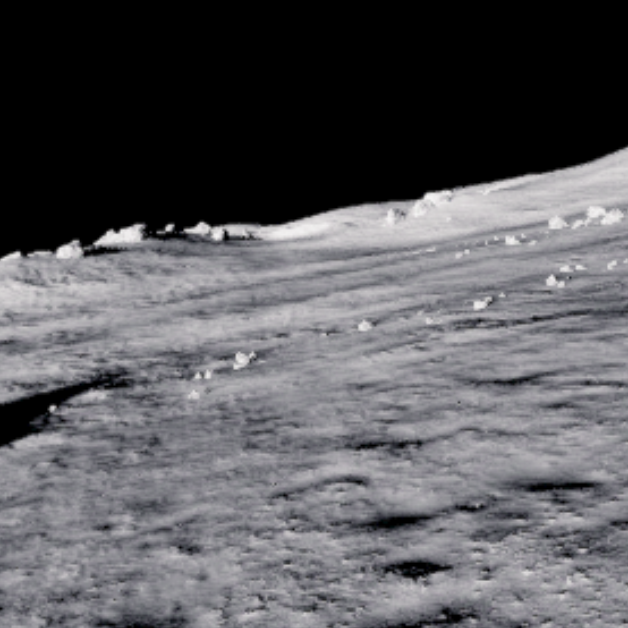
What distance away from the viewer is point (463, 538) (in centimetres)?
682

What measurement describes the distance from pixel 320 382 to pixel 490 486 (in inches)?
374

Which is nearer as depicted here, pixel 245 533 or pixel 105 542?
pixel 245 533

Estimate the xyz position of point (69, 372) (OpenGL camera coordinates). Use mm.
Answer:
(-9236, -2299, -29686)

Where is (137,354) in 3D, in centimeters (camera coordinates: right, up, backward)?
(-709, -171, -3139)

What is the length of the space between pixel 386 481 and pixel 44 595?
12.9ft

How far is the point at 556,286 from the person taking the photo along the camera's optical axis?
23.9m

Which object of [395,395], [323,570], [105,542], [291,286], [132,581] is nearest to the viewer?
[323,570]

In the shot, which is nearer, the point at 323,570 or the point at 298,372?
the point at 323,570

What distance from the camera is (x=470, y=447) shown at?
9.45m

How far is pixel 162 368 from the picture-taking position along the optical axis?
26992mm

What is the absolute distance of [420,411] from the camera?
12.0 meters

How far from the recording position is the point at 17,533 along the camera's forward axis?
437 inches

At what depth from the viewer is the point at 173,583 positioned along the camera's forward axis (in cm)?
764

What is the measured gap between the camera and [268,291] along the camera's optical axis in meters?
50.2

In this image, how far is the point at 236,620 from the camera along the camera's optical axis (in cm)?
646

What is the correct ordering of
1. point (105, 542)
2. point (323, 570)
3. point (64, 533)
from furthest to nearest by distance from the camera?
point (64, 533), point (105, 542), point (323, 570)

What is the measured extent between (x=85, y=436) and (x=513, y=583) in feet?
45.5

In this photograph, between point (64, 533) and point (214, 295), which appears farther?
point (214, 295)

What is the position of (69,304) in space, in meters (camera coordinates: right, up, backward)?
(-21.60, 0.79, -69.28)

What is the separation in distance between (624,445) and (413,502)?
254cm

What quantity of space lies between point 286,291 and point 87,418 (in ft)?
91.9

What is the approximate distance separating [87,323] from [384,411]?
43.5 m
